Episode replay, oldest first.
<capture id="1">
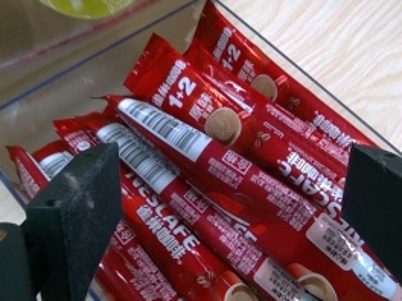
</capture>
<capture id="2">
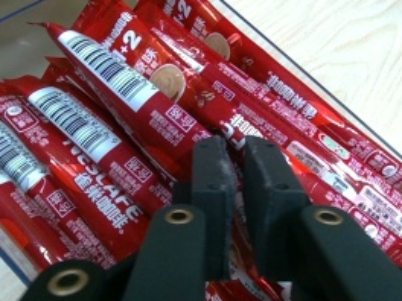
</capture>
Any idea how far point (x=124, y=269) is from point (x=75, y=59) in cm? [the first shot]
Straight line: 7.9 cm.

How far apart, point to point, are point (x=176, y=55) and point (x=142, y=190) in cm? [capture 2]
I get 4.9 cm.

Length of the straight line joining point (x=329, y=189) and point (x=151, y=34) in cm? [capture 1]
About 9.7 cm apart.

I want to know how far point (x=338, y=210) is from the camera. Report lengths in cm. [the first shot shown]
11.2 cm, roughly.

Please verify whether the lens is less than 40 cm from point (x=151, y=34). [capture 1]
Yes.

